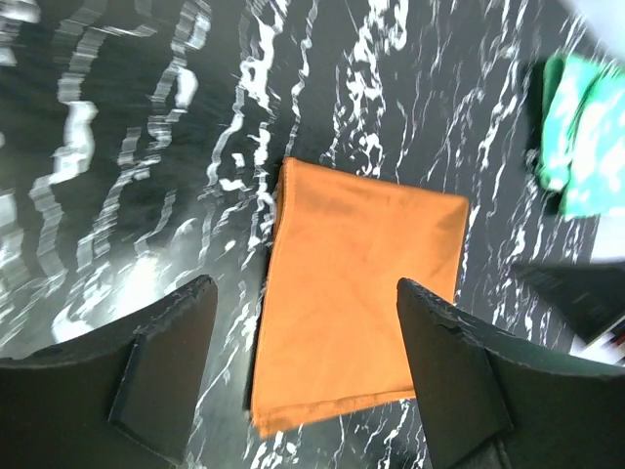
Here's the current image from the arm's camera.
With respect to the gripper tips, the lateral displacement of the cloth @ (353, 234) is 3.9 cm right.
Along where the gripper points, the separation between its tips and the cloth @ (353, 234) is 16.4 cm.
